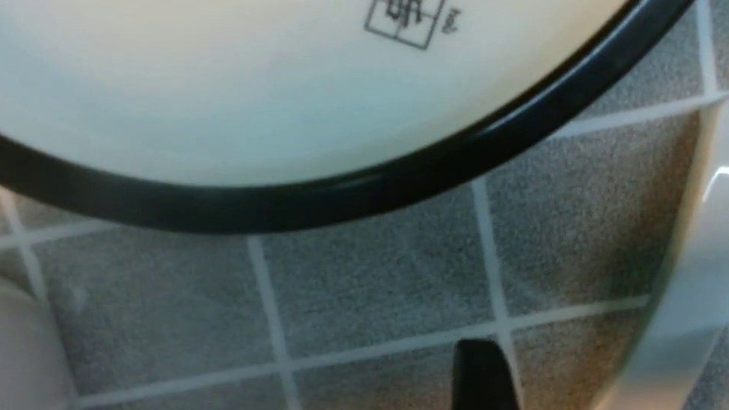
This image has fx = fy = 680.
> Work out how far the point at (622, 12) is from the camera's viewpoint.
11.2 centimeters.
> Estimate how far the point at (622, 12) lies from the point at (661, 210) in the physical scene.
4.6 centimeters.
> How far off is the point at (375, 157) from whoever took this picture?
11.9 centimeters.
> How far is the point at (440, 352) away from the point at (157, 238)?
6.5 centimeters.
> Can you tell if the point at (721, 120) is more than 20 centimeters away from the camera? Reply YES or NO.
NO.
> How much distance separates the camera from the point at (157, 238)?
14.4 centimeters.
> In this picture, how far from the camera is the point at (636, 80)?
13.4 centimeters.
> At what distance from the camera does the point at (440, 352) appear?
14.6 centimeters.
